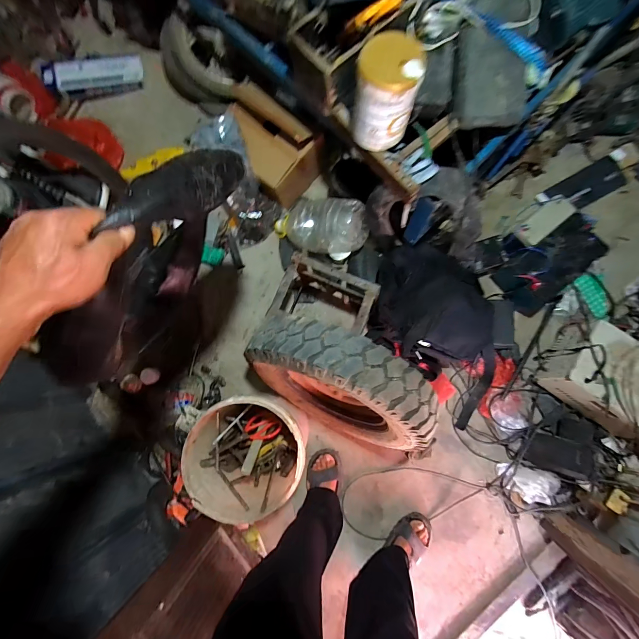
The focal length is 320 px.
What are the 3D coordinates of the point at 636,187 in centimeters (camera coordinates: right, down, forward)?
(105.3, -44.0, 107.8)

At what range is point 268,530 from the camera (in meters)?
1.120

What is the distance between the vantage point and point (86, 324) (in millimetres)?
395

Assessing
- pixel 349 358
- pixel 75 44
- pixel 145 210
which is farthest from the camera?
pixel 75 44

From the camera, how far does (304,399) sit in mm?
1045

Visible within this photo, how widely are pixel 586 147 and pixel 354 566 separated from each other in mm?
1676

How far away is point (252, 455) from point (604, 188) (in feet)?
4.716

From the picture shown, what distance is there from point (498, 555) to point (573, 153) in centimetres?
138.6

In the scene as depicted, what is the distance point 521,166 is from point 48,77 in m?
1.829

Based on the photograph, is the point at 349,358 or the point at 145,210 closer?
the point at 145,210

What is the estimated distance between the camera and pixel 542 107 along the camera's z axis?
0.869 meters

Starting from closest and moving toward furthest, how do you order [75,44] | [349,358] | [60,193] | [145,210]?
1. [145,210]
2. [349,358]
3. [60,193]
4. [75,44]

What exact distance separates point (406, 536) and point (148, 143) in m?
1.783

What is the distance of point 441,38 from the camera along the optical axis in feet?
2.505

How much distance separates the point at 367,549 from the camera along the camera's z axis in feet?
3.582

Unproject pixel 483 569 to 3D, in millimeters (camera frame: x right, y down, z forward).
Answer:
(531, 807, 1047)

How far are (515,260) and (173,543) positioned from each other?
54.04 inches

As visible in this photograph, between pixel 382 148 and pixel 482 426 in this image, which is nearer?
pixel 382 148

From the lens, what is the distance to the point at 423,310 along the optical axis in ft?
3.217

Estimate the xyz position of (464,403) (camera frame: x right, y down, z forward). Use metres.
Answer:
(0.491, 0.286, 1.099)

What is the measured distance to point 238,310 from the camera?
1.224 metres

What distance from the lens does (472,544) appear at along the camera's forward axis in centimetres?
105.8

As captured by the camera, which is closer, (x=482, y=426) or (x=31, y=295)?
(x=31, y=295)
